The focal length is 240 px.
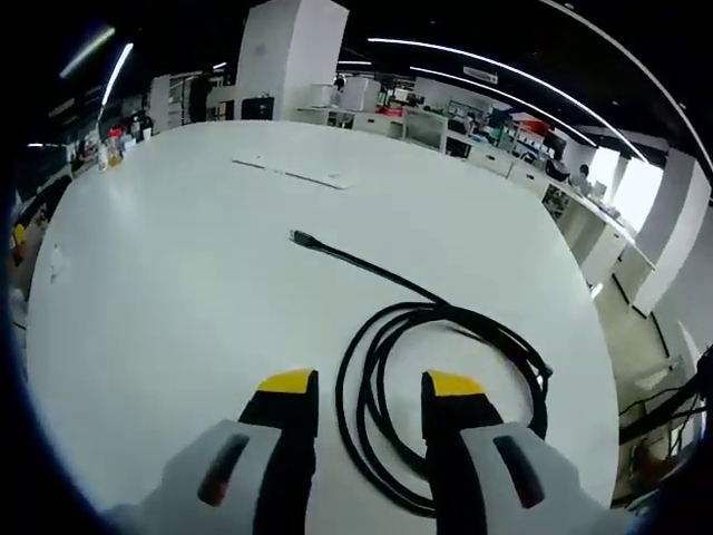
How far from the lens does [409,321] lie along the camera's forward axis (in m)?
0.171

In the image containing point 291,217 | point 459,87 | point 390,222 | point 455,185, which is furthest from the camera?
point 459,87

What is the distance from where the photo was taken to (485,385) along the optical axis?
0.144 m

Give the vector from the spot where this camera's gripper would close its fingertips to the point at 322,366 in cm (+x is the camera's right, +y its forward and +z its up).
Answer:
(-4.2, 1.3, -0.4)

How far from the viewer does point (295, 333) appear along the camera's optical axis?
155 millimetres

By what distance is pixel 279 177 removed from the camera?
356 millimetres

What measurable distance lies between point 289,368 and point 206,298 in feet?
0.310

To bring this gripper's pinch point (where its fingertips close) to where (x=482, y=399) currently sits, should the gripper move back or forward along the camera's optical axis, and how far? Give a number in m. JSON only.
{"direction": "back", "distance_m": 0.052}

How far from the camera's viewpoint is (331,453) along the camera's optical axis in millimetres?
100

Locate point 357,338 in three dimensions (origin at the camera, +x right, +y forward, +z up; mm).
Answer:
(-9, 156, -45)

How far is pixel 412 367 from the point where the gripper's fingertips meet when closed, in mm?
30

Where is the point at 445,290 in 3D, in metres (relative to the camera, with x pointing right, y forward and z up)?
(0.070, 0.213, -0.017)

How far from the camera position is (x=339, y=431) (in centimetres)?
11.0

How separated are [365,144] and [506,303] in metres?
0.621

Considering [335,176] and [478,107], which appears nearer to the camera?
[335,176]

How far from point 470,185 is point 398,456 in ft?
1.831

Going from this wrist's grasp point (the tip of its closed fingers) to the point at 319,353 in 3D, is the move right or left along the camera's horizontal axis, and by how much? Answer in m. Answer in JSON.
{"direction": "left", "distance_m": 0.045}

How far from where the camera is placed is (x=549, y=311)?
215mm

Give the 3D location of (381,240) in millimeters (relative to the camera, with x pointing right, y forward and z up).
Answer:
(13, 257, 35)

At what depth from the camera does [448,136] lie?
1.714m

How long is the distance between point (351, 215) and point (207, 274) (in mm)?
181

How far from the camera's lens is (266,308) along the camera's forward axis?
0.165 meters

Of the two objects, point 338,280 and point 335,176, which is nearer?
point 338,280

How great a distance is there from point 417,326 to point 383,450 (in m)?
0.098

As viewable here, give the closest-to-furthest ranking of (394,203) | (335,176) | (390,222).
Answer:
(390,222) < (394,203) < (335,176)

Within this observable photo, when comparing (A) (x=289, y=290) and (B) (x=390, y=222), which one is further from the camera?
(B) (x=390, y=222)

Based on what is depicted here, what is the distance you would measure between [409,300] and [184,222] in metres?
0.287
